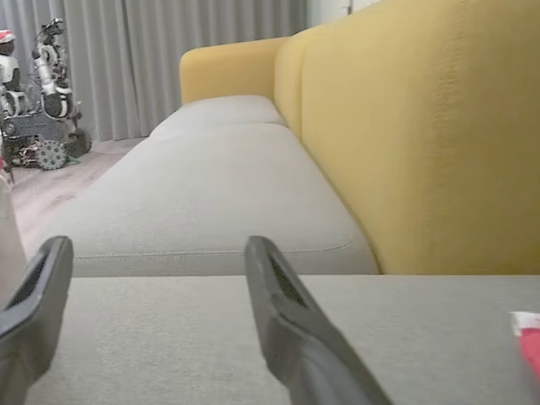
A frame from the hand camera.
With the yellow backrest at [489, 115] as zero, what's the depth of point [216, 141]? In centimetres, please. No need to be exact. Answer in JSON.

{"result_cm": 72}

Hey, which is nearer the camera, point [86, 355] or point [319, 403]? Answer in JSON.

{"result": "point [319, 403]"}

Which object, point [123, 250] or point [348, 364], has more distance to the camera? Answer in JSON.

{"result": "point [123, 250]"}

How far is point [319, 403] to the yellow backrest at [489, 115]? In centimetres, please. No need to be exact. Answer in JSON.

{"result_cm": 54}

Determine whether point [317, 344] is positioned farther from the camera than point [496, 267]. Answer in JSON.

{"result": false}

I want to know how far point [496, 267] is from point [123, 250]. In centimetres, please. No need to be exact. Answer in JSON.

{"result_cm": 48}

